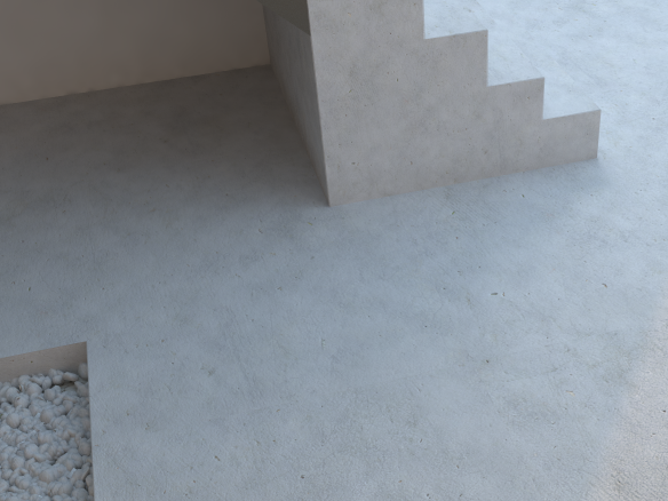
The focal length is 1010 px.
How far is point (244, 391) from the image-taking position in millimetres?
2613

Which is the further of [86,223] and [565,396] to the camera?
[86,223]

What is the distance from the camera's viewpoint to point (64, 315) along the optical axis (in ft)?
9.68

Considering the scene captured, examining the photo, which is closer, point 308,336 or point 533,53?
point 308,336

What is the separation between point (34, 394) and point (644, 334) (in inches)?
65.2

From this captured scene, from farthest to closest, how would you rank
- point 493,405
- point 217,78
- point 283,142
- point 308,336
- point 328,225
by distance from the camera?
point 217,78 → point 283,142 → point 328,225 → point 308,336 → point 493,405

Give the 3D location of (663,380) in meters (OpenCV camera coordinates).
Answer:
(0.84, 0.33, 2.50)

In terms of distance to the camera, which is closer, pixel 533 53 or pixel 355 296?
pixel 355 296

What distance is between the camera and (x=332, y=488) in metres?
2.31

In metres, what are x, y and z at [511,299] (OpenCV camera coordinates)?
(0.50, 0.14, 2.83)

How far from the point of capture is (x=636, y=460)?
2286mm

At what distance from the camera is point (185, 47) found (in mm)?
4131

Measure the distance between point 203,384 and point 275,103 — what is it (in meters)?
1.58

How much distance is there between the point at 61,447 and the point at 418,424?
3.01 ft

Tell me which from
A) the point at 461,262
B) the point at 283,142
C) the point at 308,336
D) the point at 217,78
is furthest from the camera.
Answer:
the point at 217,78

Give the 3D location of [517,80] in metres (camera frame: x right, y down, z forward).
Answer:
(0.58, -0.54, 3.20)

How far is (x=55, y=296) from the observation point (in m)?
3.03

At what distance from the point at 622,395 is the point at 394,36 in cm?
126

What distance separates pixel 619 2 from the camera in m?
4.50

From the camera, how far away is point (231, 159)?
3.61 metres

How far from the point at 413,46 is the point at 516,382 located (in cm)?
110

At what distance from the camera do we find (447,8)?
3232 millimetres

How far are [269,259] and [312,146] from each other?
51 cm
